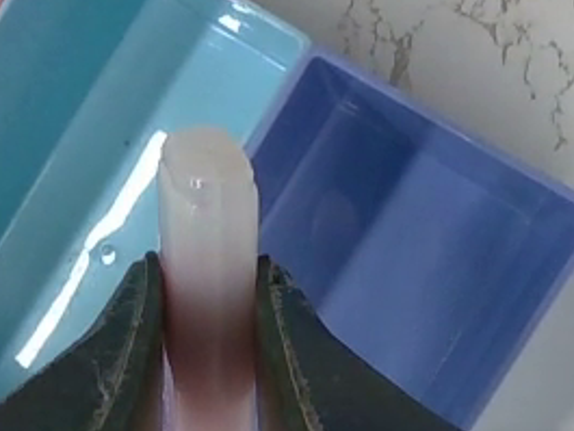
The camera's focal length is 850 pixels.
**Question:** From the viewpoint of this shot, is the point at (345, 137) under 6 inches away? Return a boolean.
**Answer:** False

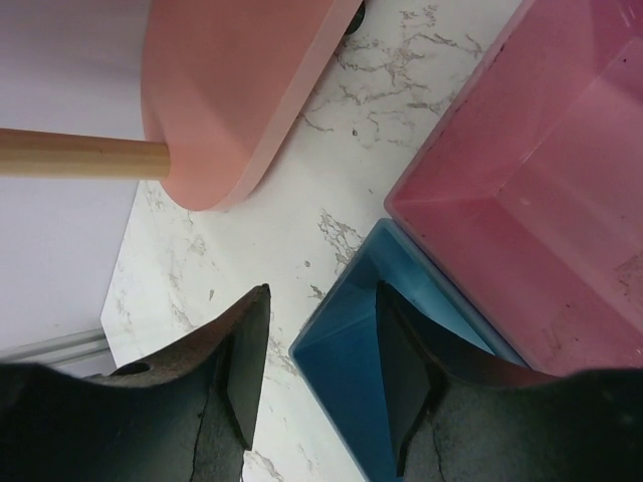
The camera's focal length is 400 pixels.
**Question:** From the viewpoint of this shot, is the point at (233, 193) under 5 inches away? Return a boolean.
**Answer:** False

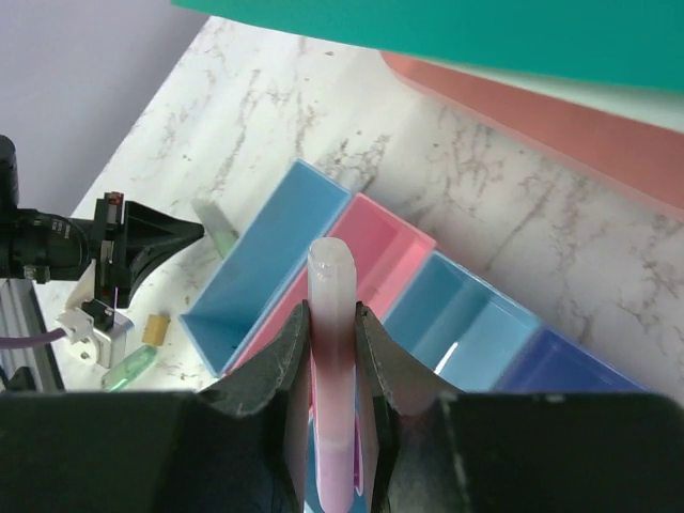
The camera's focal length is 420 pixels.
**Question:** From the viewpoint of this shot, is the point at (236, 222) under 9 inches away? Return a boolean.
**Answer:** False

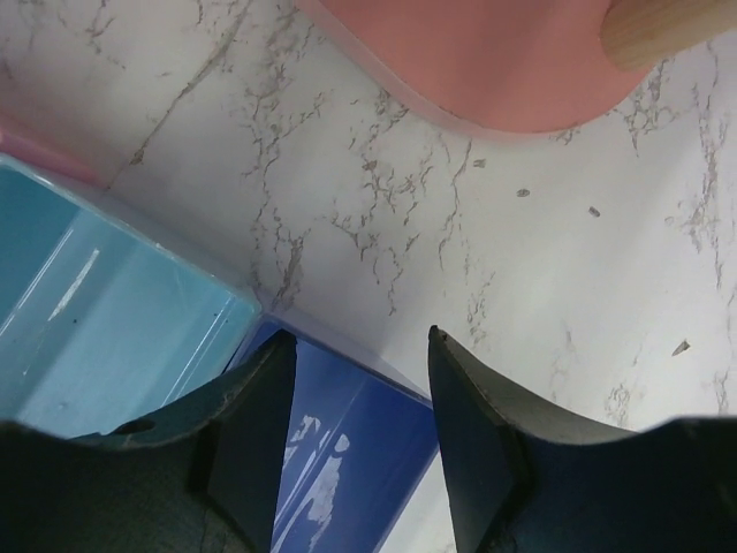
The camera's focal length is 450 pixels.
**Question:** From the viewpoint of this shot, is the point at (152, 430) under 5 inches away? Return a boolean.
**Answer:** True

